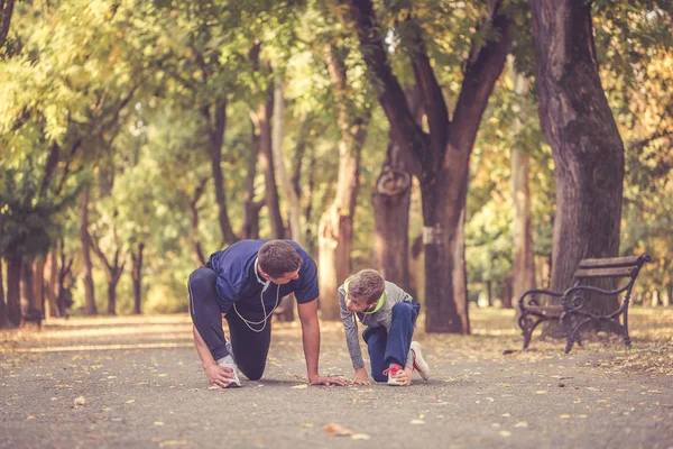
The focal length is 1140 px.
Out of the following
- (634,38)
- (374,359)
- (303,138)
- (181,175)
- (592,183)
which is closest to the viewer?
(374,359)

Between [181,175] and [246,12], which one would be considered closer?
[246,12]

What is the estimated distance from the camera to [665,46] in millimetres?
20312

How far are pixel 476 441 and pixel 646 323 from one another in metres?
21.3

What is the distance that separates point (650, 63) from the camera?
21.9 metres

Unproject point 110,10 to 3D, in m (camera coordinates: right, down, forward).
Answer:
(-4.22, -3.99, 21.33)

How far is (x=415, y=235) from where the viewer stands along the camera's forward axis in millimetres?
43562

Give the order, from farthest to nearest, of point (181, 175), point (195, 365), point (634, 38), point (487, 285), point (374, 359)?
point (487, 285) → point (181, 175) → point (634, 38) → point (195, 365) → point (374, 359)

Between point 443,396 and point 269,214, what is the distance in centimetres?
2244

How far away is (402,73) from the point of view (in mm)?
23766

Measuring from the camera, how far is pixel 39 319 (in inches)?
1182

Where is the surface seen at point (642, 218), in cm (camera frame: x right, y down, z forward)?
(979, -20, 3656)

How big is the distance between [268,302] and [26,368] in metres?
5.36

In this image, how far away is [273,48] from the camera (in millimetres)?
23391

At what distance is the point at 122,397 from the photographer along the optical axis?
30.2ft

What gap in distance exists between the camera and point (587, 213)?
53.9 ft

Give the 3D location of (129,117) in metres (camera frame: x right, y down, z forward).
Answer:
(-6.83, -3.53, 37.66)

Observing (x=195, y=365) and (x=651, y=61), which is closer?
(x=195, y=365)

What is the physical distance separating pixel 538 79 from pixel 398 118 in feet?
15.2

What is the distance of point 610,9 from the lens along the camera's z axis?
17.4 m

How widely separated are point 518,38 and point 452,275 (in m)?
4.61

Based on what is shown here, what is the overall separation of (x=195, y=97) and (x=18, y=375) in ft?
46.8

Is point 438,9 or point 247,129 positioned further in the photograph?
point 247,129
